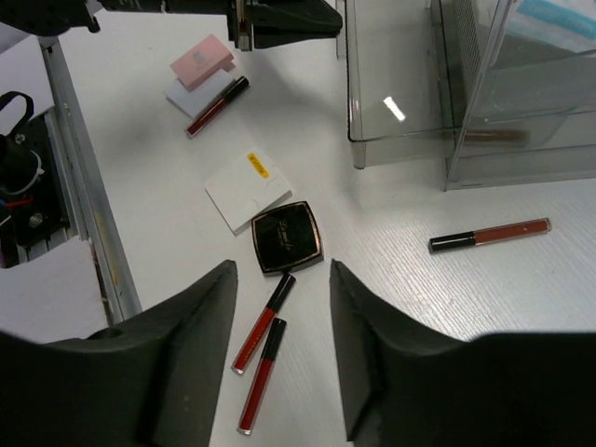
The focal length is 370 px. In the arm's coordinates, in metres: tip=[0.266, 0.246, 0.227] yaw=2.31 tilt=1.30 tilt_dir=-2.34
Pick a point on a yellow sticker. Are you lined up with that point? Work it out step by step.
Yellow sticker: pixel (258, 166)
Where the gripper would land if lowered vertically: (340, 334)
Offset right in the picture ≈ -0.084 m
Offset up in the picture ≈ 0.184 m
Picture right, in the arm's axes = (cos(yaw), sin(yaw)) = (cos(2.31), sin(2.31)) = (-0.674, 0.739)
Picture up, in the arm's axes = (-sin(yaw), cos(yaw)) = (-0.739, -0.674)
Move = offset right × picture right + offset up × picture up = -0.084 × (-0.674, 0.739) + 0.184 × (-0.739, -0.674) = (-0.079, -0.186) m
New position = tip + move = (0.266, 0.246) + (-0.079, -0.186) = (0.187, 0.060) m
Length of the move = √((-0.079)² + (-0.186)²) = 0.202 m
Lined up (within 0.02 m)? 0.202 ≥ 0.02, so no
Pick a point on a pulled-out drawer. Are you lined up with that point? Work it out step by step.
Pulled-out drawer: pixel (400, 93)
Where the gripper would land if lowered vertically: (340, 334)
Offset right in the picture ≈ 0.081 m
Offset up in the picture ≈ 0.262 m
Picture right, in the arm's axes = (cos(yaw), sin(yaw)) = (cos(2.31), sin(2.31)) = (-0.674, 0.739)
Picture up, in the arm's axes = (-sin(yaw), cos(yaw)) = (-0.739, -0.674)
Move = offset right × picture right + offset up × picture up = 0.081 × (-0.674, 0.739) + 0.262 × (-0.739, -0.674) = (-0.248, -0.117) m
New position = tip + move = (0.266, 0.246) + (-0.248, -0.117) = (0.018, 0.129) m
Length of the move = √((-0.248)² + (-0.117)²) = 0.274 m
Lined up (within 0.02 m)? 0.274 ≥ 0.02, so no
